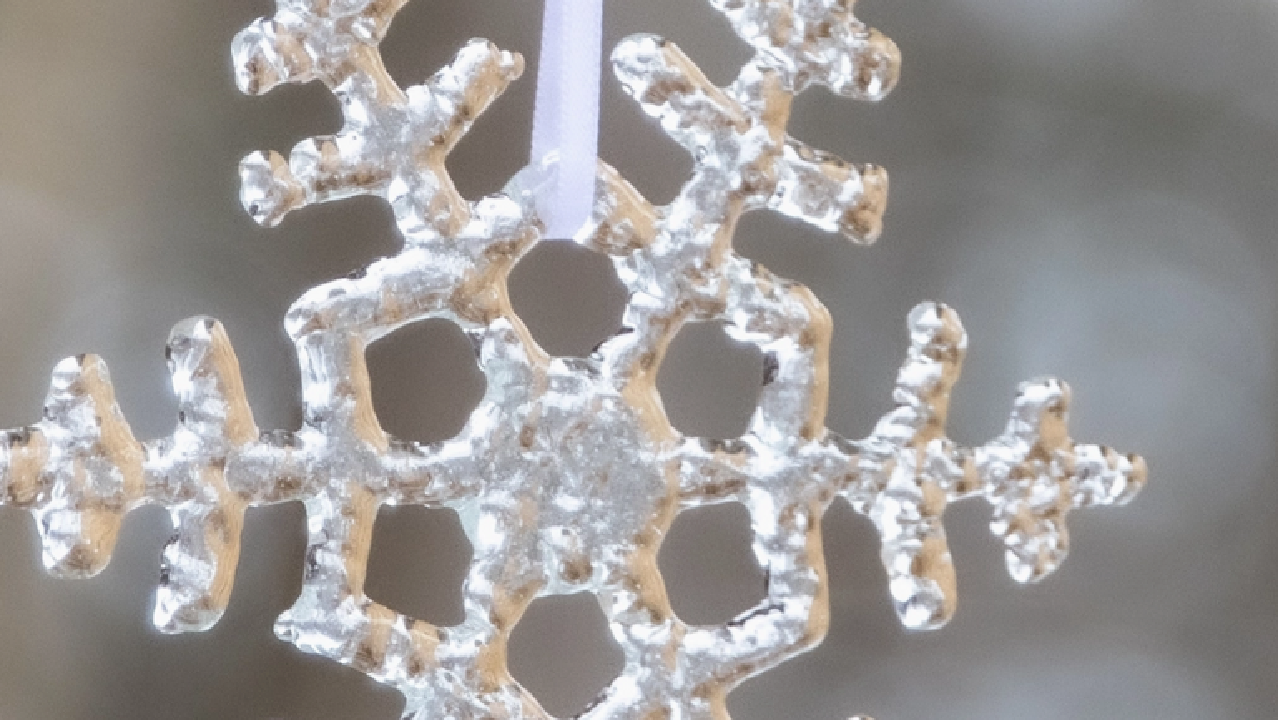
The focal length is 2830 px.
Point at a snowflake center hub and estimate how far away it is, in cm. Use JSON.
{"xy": [594, 476], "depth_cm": 24.4}
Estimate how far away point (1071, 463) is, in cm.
26.0
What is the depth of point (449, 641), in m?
0.24
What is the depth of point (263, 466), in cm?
23.6
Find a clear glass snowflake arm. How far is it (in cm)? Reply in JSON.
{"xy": [132, 474], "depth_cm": 23.1}
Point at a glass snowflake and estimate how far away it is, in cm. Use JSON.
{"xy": [557, 469], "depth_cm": 24.3}
